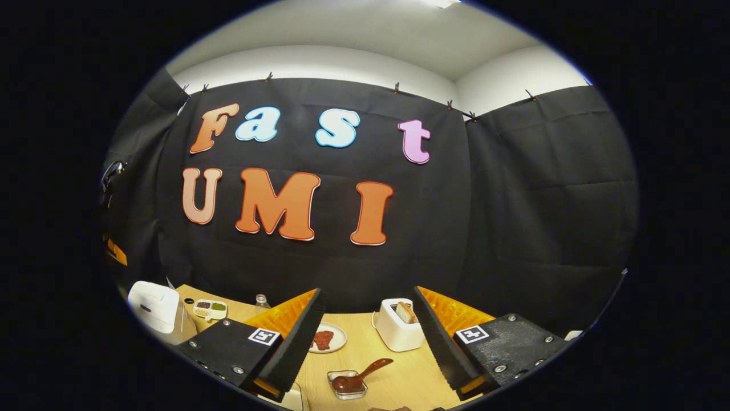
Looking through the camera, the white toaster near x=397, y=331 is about 0.41 metres away.
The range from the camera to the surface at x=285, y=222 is 0.71 metres.
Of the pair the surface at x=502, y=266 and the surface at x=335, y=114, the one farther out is the surface at x=335, y=114.
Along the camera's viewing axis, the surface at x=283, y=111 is 0.70 metres out.
